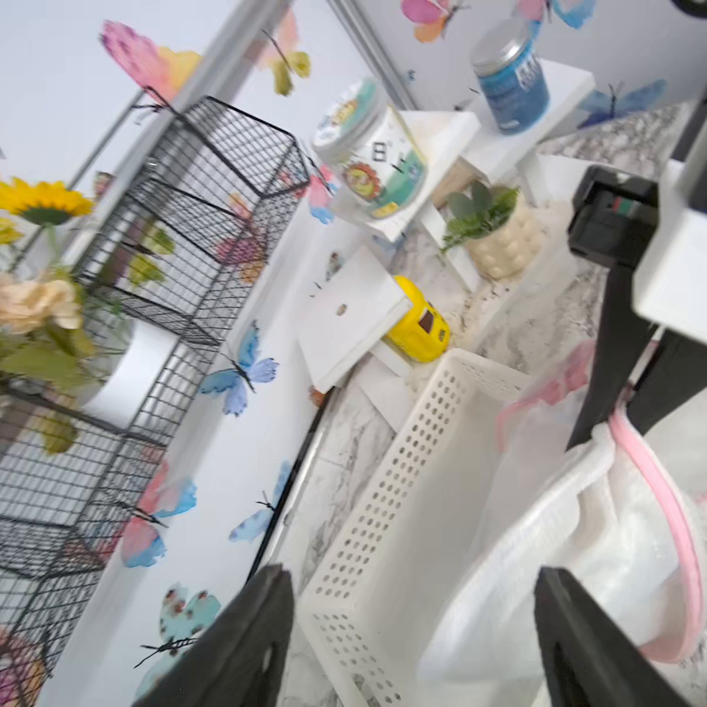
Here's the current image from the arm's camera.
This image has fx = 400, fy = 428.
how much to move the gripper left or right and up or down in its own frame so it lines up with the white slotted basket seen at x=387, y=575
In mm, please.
left: 27; down: 346

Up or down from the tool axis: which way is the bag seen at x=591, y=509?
down

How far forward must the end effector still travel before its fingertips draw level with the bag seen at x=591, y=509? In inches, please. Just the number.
1.8

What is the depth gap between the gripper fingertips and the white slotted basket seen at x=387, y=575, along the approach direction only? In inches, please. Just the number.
10.1

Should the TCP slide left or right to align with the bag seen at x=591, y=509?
right

